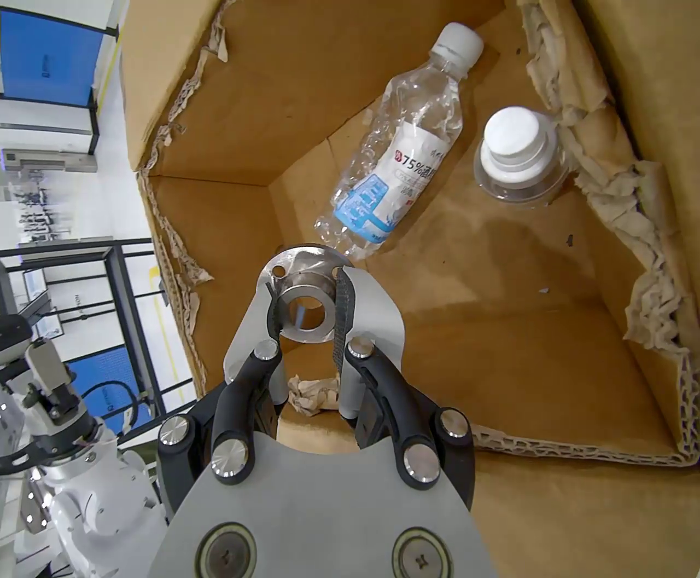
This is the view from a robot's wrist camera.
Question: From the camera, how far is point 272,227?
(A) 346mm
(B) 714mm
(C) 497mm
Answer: A

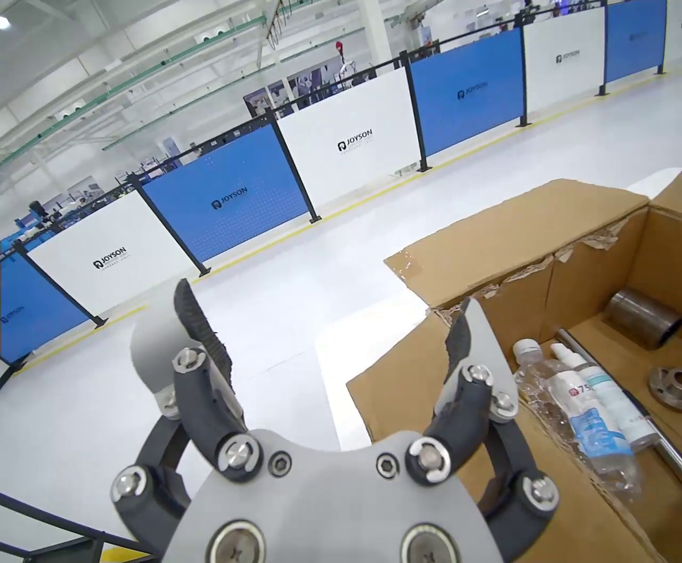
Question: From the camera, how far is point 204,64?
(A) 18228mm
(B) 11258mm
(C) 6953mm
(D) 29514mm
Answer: C

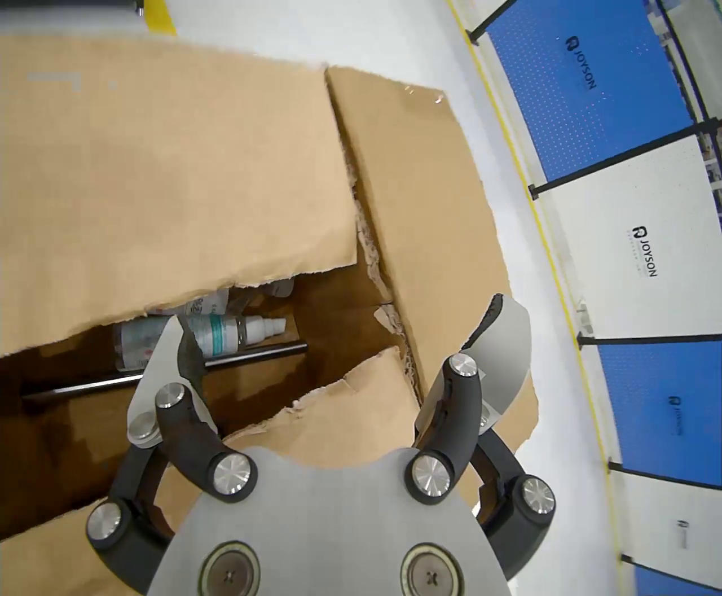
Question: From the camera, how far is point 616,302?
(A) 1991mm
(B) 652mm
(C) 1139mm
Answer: A

